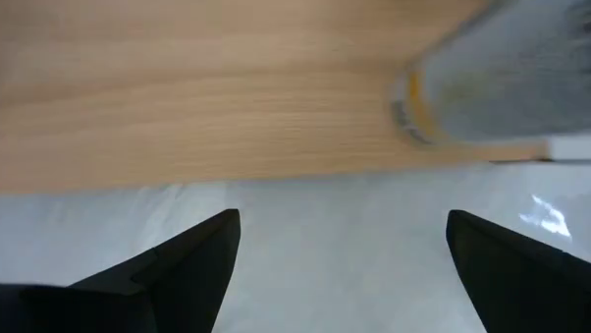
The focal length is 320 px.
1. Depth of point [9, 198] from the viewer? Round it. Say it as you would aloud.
twenty-three centimetres
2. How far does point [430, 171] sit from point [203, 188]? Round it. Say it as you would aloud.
seventeen centimetres
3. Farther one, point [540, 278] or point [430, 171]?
point [430, 171]
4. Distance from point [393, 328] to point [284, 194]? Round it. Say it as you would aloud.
thirteen centimetres
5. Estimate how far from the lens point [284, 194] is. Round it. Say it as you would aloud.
twenty-four centimetres
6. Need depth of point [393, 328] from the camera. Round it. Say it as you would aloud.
twenty-four centimetres
